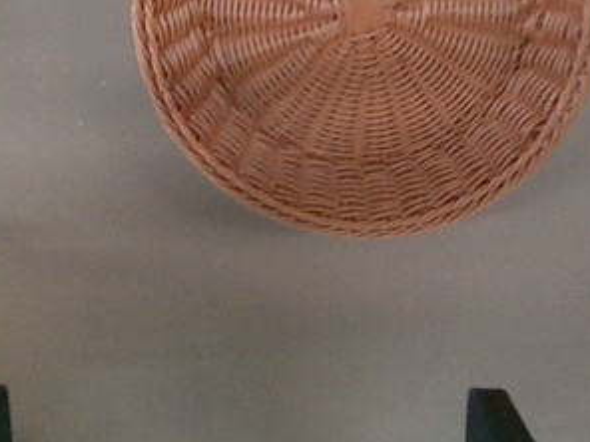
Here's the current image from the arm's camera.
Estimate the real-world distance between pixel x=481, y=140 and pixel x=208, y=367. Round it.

29 cm

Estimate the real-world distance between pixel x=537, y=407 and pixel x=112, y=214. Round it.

37 cm

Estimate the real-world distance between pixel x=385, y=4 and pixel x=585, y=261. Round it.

25 cm

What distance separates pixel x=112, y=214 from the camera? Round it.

59 cm

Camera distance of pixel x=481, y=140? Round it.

52 cm

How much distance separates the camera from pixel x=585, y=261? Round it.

59 cm

